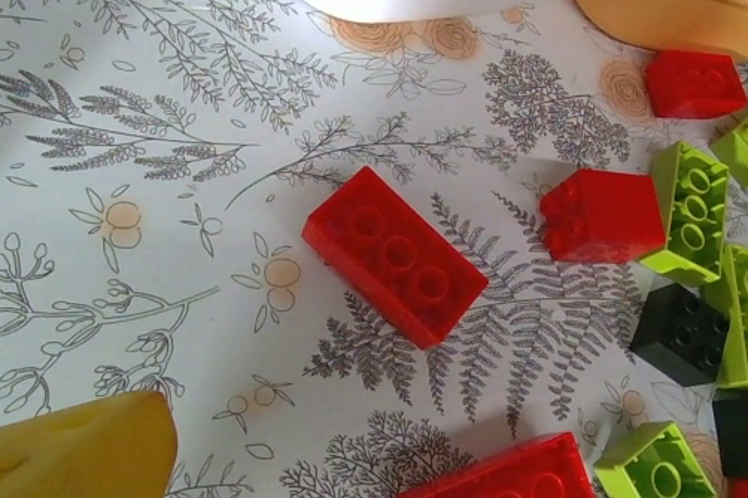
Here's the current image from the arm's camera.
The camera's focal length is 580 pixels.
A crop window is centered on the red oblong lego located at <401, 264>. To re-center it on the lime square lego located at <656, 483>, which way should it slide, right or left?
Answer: right
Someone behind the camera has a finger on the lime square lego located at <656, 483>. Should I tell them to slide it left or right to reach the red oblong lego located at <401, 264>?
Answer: left
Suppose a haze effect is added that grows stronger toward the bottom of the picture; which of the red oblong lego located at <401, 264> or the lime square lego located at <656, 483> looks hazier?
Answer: the lime square lego
